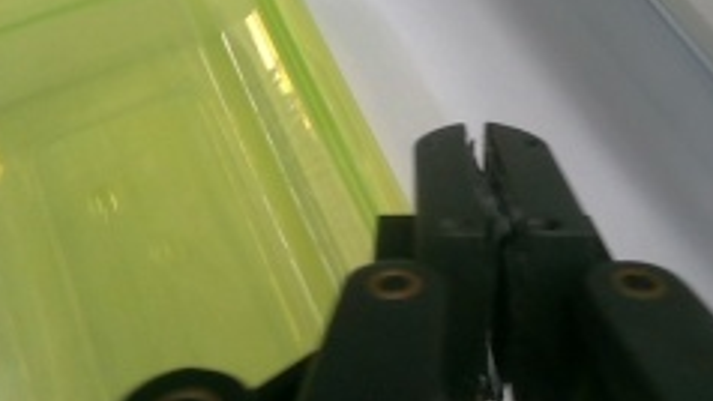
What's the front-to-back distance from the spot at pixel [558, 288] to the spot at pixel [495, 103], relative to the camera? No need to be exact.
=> 0.12 m
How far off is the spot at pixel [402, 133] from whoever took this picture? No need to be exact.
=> 0.20 m
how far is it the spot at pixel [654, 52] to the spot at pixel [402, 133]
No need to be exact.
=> 0.09 m
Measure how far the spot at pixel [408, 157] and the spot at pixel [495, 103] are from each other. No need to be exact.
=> 0.03 m
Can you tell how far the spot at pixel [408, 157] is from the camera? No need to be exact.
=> 0.20 m
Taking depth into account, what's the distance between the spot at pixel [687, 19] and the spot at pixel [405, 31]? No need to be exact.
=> 0.09 m
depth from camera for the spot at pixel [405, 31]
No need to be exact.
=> 0.21 m
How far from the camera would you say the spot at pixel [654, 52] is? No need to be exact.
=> 0.20 m
